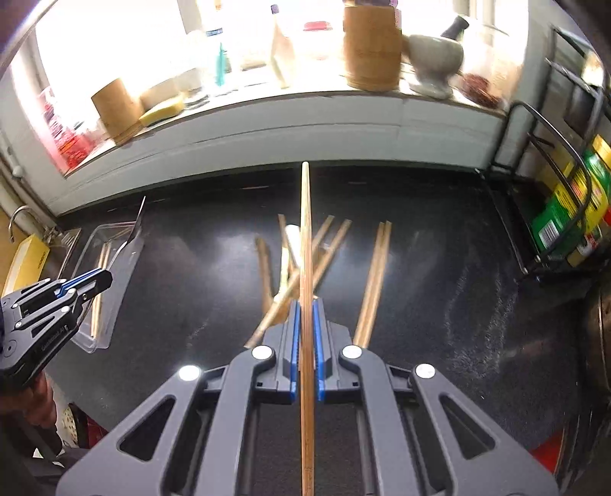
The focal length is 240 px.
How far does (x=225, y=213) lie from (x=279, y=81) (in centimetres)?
25.3

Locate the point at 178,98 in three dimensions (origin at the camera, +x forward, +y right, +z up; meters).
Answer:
(0.320, -0.239, 0.283)

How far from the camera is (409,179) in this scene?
0.394m

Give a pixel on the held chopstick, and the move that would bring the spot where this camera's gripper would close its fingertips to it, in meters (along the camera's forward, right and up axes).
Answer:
(306,305), offset (-0.009, -0.001, 0.007)

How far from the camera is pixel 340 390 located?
61 millimetres

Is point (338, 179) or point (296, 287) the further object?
point (338, 179)

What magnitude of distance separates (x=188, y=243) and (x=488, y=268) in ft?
1.671

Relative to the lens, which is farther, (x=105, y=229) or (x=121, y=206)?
(x=121, y=206)

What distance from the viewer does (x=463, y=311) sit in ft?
0.865

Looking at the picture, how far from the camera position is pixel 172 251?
378mm

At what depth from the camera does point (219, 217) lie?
1.337 feet

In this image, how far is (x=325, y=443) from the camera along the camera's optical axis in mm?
199

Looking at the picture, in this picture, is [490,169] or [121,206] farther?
[121,206]

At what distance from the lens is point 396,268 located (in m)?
0.314

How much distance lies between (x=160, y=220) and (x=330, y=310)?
1.303 feet

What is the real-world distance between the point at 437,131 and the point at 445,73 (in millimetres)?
111

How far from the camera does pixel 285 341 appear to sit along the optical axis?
8.7cm

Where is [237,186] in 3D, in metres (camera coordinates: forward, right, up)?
(0.441, -0.139, 0.127)
